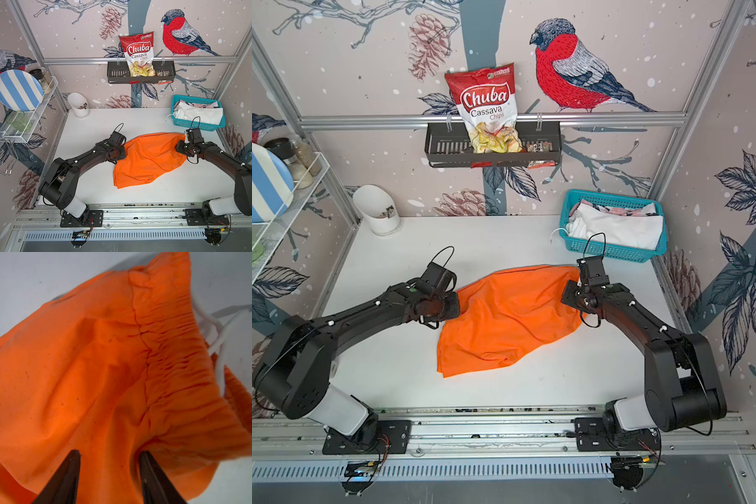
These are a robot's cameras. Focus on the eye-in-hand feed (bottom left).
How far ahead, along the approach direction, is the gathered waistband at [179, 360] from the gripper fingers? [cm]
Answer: Approximately 3.9 centimetres.
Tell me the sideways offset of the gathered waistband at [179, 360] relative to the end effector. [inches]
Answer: Right: 2.1 inches.
